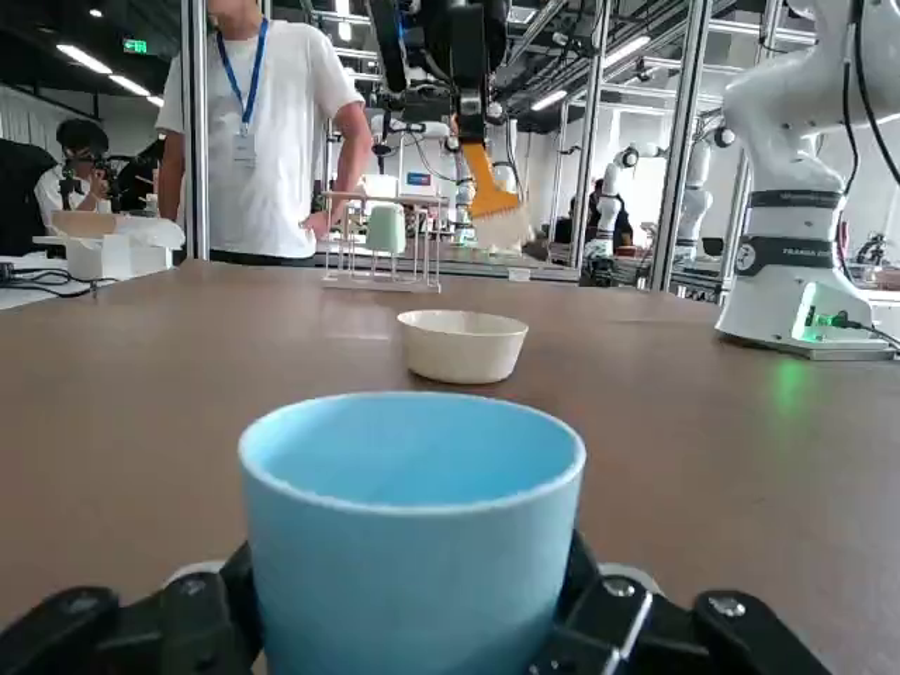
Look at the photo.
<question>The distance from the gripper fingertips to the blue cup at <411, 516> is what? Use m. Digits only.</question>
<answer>0.076</answer>
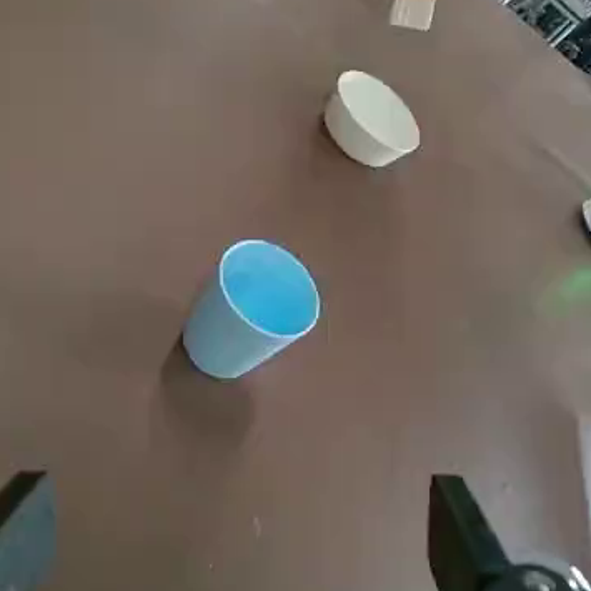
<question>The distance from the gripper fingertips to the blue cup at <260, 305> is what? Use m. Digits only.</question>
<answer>0.311</answer>
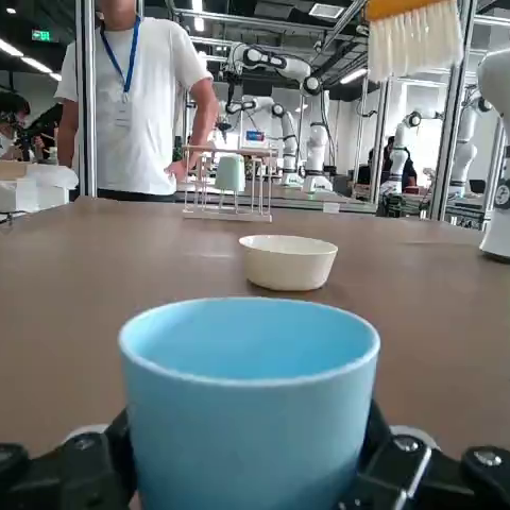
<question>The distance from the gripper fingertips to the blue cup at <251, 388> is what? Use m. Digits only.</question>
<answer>0.074</answer>
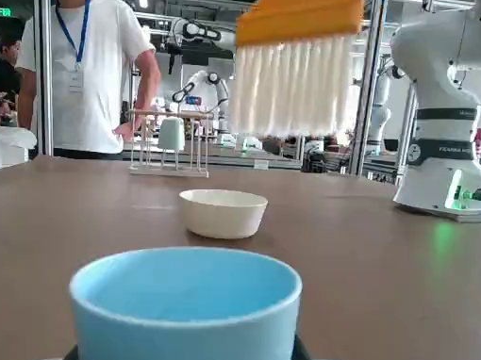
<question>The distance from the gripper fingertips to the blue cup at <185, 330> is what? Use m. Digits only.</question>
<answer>0.073</answer>
